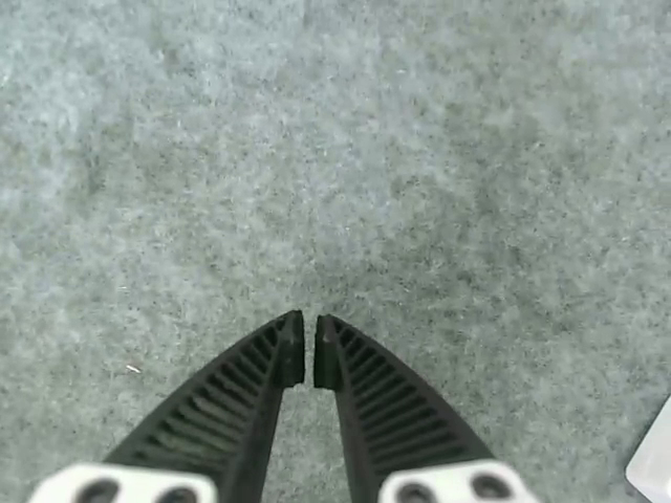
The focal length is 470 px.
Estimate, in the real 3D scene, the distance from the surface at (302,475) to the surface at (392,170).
10.6 centimeters

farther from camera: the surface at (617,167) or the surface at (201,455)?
The surface at (617,167)

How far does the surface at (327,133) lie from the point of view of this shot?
16.5 centimeters

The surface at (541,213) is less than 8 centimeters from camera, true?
No

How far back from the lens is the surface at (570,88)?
17.3 centimeters

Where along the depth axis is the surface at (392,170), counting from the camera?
16.5 centimeters

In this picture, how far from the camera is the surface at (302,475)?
15.6 centimeters

